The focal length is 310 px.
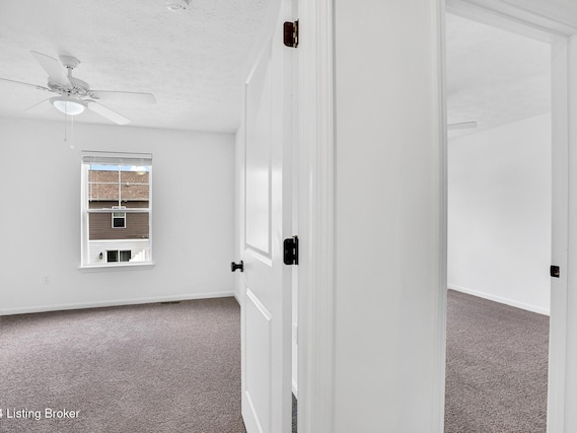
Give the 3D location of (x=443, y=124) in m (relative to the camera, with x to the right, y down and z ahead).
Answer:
(0.61, -0.36, 1.23)

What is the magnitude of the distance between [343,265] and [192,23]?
6.48ft

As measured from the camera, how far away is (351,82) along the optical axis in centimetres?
113

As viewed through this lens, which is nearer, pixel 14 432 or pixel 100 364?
pixel 14 432

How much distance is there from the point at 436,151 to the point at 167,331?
342 centimetres

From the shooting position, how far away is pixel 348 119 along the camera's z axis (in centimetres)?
113

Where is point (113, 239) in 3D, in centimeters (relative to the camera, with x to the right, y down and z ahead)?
(-259, 35, 463)

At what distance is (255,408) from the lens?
1.64 metres

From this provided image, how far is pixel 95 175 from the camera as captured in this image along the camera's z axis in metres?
4.52

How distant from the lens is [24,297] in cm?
423

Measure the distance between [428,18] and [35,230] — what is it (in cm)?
509

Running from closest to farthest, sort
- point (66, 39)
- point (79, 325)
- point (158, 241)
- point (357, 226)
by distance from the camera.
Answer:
point (357, 226)
point (66, 39)
point (79, 325)
point (158, 241)

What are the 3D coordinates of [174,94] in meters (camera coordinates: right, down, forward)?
(-1.23, -1.32, 3.39)

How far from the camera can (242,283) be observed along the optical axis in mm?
1937

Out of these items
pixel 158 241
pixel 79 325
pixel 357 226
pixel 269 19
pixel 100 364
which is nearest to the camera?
pixel 357 226

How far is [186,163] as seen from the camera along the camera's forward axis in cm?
488

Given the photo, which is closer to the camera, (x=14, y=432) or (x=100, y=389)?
(x=14, y=432)

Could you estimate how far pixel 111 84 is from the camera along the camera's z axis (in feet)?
10.3

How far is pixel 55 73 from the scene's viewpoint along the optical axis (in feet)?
7.46

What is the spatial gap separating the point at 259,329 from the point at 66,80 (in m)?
2.47

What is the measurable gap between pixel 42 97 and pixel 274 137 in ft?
11.9

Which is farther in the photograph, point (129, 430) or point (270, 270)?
point (129, 430)

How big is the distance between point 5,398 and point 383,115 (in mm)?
3073
